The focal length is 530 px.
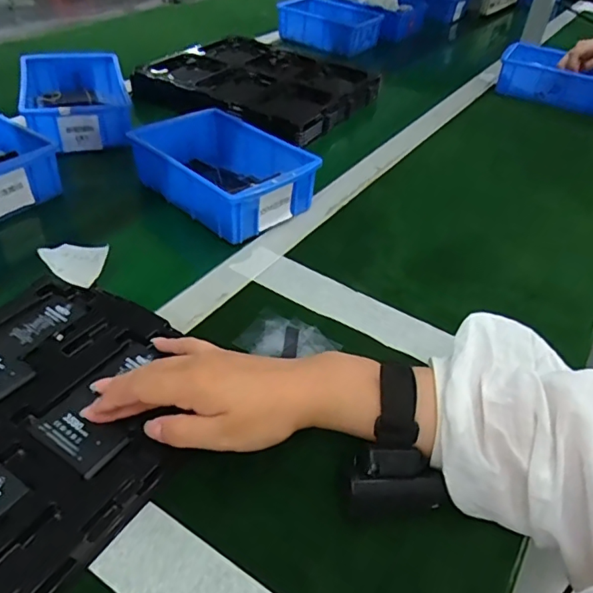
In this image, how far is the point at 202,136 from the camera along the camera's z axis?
2.203ft

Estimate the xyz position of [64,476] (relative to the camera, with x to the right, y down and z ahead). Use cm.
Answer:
(-14.7, 11.3, 33.3)

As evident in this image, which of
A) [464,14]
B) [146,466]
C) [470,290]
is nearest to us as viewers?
[146,466]

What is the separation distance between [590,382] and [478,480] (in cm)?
10.3

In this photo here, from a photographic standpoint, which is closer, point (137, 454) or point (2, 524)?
point (2, 524)

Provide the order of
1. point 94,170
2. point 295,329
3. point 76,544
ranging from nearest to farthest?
1. point 76,544
2. point 295,329
3. point 94,170

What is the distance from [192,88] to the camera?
0.810m

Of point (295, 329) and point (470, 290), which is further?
point (470, 290)

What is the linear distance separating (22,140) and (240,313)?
37.0cm

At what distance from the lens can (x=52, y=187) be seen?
60.0 cm

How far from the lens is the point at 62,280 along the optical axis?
1.541 feet

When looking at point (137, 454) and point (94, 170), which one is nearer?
point (137, 454)

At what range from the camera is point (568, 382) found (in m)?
0.349

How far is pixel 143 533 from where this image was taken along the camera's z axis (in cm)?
32.9

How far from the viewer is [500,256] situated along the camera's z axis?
606mm

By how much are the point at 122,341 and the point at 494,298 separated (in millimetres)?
347

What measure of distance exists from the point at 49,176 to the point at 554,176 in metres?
0.716

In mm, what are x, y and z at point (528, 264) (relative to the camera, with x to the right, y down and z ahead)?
(269, -37, 610)

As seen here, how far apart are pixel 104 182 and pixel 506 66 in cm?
78.3

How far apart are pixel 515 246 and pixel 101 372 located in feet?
1.557

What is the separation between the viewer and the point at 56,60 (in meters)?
0.788

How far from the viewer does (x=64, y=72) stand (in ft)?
2.627

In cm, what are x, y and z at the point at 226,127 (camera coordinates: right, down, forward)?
(-8.7, -21.2, 66.3)
